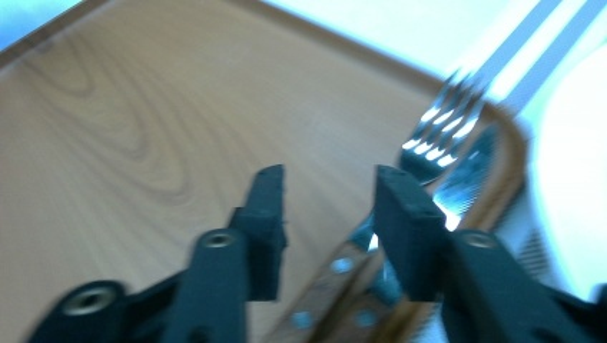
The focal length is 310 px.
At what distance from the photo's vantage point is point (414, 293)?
75mm

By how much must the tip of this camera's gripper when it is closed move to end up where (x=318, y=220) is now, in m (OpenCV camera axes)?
(-0.001, 0.018, 0.040)

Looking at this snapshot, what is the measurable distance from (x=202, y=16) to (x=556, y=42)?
25.7 centimetres

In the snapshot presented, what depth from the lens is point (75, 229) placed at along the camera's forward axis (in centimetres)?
17.6

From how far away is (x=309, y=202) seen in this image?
0.158 m

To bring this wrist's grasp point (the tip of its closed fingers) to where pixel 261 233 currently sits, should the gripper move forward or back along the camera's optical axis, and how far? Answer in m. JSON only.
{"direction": "back", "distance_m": 0.042}

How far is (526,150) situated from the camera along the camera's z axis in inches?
5.57

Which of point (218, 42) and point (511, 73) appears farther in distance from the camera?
point (218, 42)

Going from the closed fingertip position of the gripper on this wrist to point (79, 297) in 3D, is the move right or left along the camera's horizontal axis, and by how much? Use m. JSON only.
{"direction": "left", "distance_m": 0.049}

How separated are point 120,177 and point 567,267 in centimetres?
21.6

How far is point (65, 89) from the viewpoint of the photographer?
24.4 cm

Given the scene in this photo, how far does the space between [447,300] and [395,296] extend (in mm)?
62

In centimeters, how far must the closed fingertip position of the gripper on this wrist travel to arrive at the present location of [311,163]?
5.8

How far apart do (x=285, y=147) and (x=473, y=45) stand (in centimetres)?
13.8

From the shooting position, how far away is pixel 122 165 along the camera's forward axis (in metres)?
0.193

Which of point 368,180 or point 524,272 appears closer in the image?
point 524,272

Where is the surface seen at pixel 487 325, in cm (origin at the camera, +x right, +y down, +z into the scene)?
(3.0, 2.5, 5.0)

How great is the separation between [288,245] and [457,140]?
0.329ft

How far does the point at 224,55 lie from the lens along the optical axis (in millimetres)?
231

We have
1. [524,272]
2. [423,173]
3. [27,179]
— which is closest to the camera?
[524,272]

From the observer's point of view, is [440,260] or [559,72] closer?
[440,260]

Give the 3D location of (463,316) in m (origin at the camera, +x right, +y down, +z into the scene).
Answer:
(0.032, 0.029, 0.062)

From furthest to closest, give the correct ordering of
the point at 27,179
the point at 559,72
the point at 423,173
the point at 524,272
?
the point at 27,179
the point at 559,72
the point at 423,173
the point at 524,272

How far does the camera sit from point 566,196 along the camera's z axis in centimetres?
10.9

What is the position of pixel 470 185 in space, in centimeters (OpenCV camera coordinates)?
(7.8, 0.7, 14.4)

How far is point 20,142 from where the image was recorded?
0.731 ft

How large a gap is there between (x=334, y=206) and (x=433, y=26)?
151 millimetres
